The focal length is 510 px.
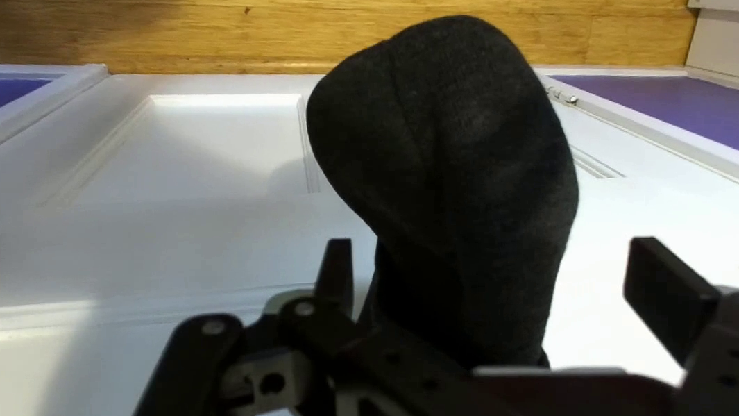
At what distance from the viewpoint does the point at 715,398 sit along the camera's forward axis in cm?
7.7

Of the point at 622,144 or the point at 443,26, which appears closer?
the point at 443,26

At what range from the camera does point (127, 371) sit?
0.34 metres

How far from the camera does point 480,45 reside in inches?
8.48

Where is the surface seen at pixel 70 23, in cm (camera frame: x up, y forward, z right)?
(40.8, 115.0, -65.8)

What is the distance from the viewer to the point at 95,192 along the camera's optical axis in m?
0.59

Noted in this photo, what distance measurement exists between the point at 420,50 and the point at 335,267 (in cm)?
12.8

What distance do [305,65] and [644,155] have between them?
0.83 meters

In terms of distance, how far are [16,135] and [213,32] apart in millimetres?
555

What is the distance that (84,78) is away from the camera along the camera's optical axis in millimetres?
1063

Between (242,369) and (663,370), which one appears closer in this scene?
(242,369)

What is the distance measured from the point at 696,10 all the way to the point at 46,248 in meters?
1.59

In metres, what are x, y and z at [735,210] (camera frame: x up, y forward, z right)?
(-0.002, 0.540, 0.401)

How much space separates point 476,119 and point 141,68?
1.19 m

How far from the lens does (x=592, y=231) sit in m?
0.50

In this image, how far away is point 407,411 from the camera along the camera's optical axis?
0.261 feet

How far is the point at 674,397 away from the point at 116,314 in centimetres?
39.1

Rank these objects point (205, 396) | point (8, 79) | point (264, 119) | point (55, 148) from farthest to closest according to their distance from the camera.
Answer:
point (8, 79)
point (264, 119)
point (55, 148)
point (205, 396)

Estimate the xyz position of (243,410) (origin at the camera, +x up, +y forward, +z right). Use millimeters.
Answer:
(-45, 115, -28)

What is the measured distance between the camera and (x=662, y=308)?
0.14 metres

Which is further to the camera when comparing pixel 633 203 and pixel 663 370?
pixel 633 203

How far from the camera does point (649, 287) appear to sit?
0.14 m

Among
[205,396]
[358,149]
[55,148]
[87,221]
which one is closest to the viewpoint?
[205,396]
